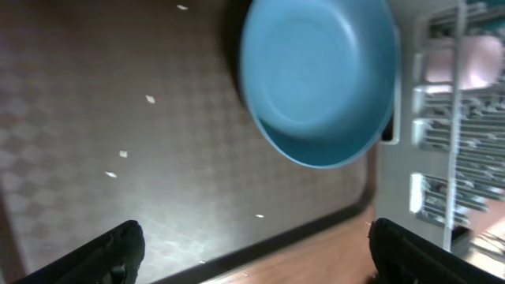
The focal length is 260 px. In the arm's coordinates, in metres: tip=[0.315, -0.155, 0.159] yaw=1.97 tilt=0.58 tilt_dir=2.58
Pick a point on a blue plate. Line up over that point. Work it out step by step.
Blue plate: pixel (319, 52)
Where the gripper would land: (169, 157)
Gap right in the picture ≈ 0.174 m
Gap up in the picture ≈ 0.112 m
Picture right, in the arm's axes = (cos(yaw), sin(yaw)) = (cos(1.97), sin(1.97)) = (-0.389, 0.921)
Picture up, in the arm's axes = (-sin(yaw), cos(yaw)) = (-0.921, -0.389)
Move = gap right × picture right + gap up × picture up = 0.174 × (-0.389, 0.921) + 0.112 × (-0.921, -0.389) = (-0.171, 0.117) m
Goal = tip + move = (0.315, -0.155) + (-0.171, 0.117) = (0.144, -0.038) m
Distance to move = √((-0.171)² + 0.117²) = 0.207 m
Already lined up (within 0.02 m)? 0.207 ≥ 0.02, so no
